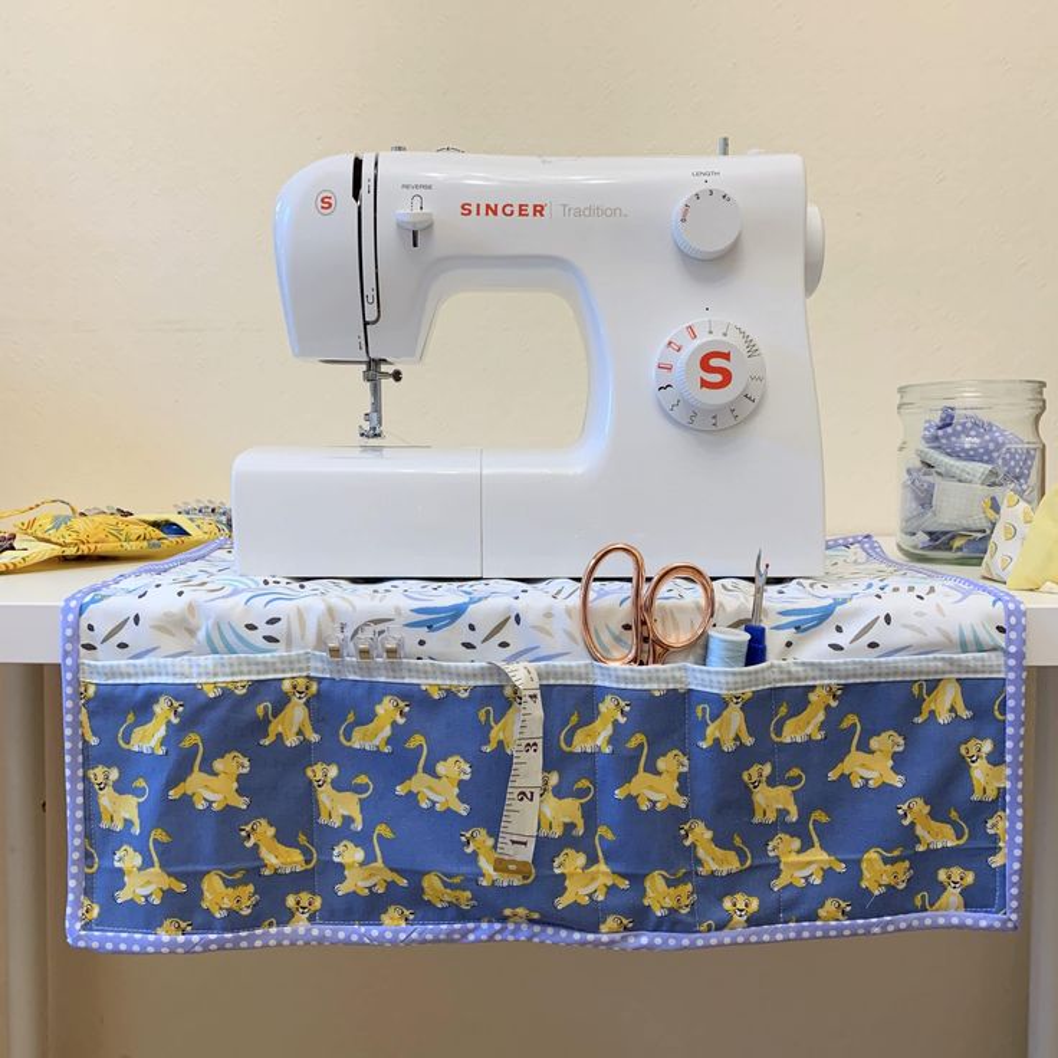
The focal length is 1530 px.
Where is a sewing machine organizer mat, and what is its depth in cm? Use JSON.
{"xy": [610, 824], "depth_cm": 80.2}
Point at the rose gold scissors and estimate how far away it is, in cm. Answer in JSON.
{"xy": [644, 608], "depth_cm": 80.8}
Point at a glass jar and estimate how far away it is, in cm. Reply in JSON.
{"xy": [965, 463], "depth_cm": 99.7}
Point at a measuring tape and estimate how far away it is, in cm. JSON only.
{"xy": [522, 778], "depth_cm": 79.3}
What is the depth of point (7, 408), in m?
1.220
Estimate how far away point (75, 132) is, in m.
1.200
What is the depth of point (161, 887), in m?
0.797
